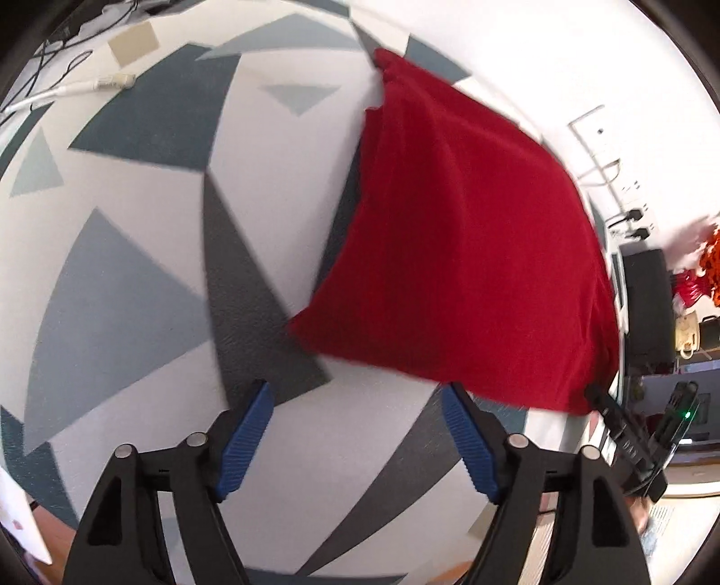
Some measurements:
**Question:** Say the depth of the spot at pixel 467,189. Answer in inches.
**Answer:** Around 6.9 inches

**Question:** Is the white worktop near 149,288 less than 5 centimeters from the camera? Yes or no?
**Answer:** No

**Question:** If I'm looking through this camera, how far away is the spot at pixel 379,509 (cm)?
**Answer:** Around 13.9 centimeters

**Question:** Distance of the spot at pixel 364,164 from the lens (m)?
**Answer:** Around 0.157 meters

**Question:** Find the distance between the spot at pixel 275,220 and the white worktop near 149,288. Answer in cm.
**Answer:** Around 7.4 centimeters

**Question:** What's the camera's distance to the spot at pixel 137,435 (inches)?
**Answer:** Around 3.6 inches

